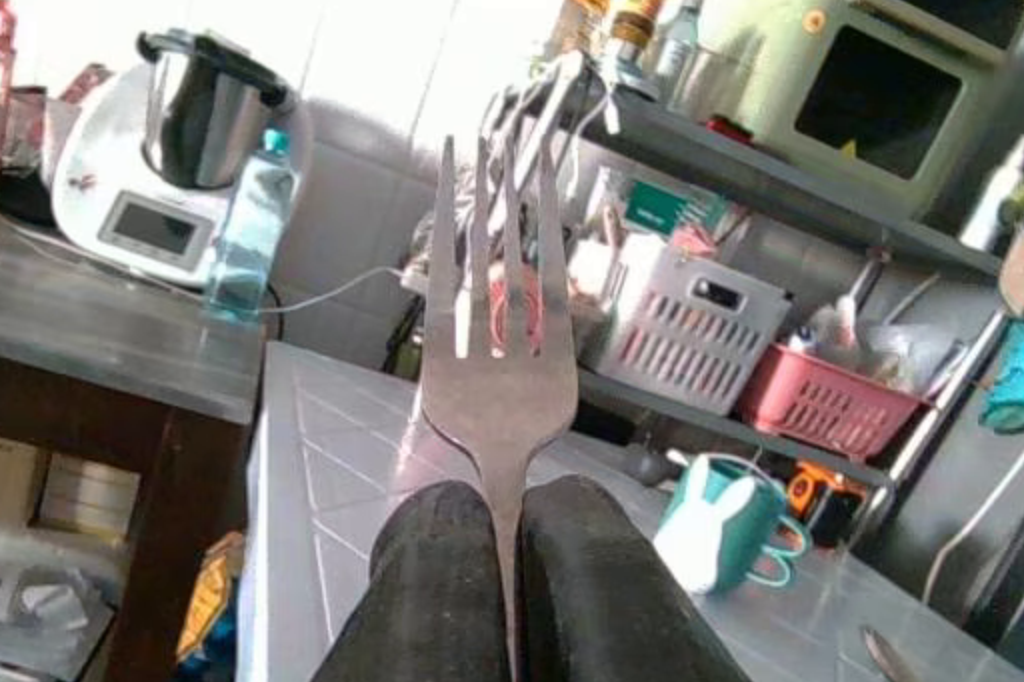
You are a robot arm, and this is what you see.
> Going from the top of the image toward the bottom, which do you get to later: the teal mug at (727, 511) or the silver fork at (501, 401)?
The teal mug
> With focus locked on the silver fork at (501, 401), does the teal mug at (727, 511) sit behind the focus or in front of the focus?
Behind the focus
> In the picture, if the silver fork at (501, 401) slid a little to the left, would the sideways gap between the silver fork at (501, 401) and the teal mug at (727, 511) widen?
Yes
